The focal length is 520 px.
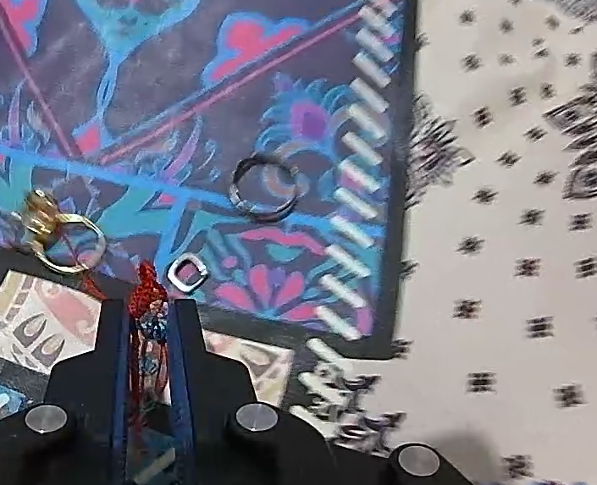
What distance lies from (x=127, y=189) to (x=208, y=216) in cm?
2.7

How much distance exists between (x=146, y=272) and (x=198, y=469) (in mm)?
80

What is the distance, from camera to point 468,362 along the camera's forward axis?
130mm

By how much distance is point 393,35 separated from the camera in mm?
182

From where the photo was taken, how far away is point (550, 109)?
0.178m

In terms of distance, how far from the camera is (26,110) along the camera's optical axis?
157mm

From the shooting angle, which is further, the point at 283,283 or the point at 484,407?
the point at 283,283

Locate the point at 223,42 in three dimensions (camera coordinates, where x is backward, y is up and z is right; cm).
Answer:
(-17.0, 6.9, -2.4)

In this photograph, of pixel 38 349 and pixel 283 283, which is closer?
pixel 38 349

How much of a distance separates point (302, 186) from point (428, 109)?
53 millimetres

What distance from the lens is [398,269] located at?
0.156 m

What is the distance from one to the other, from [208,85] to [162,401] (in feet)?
0.335

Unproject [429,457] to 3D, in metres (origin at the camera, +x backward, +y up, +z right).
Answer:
(-0.082, -0.036, 0.024)

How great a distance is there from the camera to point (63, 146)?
15.7 centimetres

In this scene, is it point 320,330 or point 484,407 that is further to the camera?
point 320,330

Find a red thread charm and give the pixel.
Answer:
(147, 305)

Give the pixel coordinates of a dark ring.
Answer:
(264, 184)

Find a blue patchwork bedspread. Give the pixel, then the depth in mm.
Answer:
(537, 101), 179 mm

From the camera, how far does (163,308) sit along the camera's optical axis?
136mm

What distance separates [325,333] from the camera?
5.79 inches
